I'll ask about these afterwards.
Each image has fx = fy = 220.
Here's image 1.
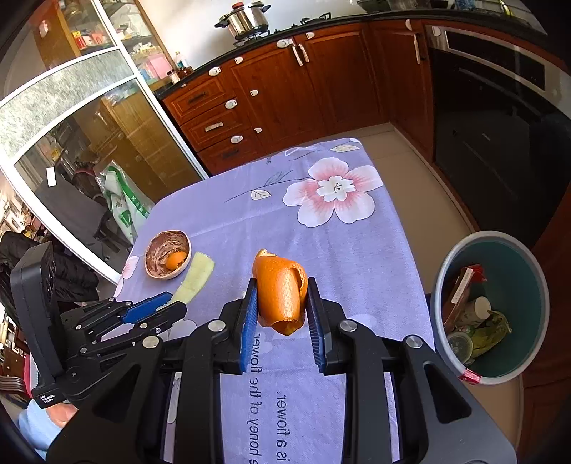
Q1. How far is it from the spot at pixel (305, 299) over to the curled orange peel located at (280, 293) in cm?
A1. Somewhere around 1.4 centimeters.

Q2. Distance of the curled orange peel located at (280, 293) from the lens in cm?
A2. Estimated at 10.2 centimeters.

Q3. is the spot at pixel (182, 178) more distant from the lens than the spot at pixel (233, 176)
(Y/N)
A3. Y

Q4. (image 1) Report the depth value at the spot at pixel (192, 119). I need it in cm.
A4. About 112.2 centimeters.

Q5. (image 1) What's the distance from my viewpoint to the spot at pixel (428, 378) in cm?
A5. Its depth is about 5.0 centimeters.

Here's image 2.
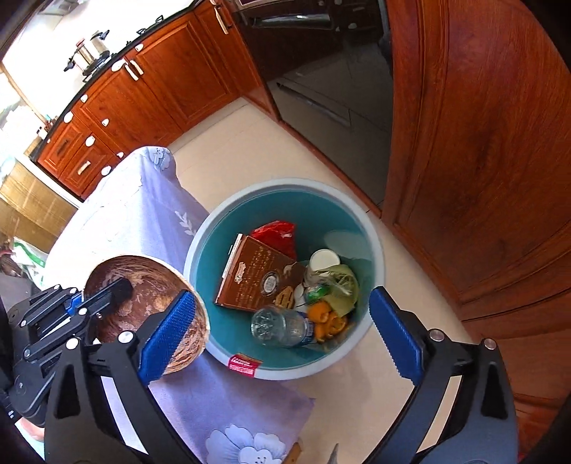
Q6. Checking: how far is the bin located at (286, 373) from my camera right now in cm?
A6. The depth is 17.6 centimeters.

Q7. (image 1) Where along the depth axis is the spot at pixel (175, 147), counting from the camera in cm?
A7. The depth is 116.9 centimeters.

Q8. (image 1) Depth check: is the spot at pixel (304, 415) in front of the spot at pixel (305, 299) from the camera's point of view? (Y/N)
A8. N

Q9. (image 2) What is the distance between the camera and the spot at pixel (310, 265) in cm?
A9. Around 38.4 centimeters.

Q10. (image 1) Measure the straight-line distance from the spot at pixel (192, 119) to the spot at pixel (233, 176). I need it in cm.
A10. Roughly 93.9 centimeters.

